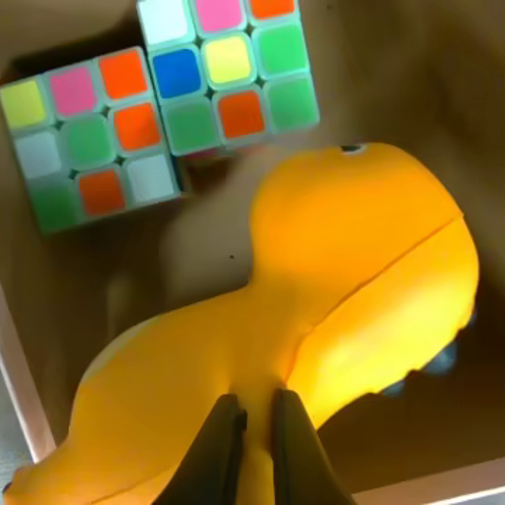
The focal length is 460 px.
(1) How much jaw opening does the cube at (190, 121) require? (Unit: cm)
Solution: around 1.8 cm
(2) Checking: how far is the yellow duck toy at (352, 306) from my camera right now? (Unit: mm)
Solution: around 110 mm
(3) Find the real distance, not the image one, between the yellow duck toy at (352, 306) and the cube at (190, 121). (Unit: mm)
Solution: around 96 mm
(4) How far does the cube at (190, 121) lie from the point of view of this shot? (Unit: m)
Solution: around 0.168 m
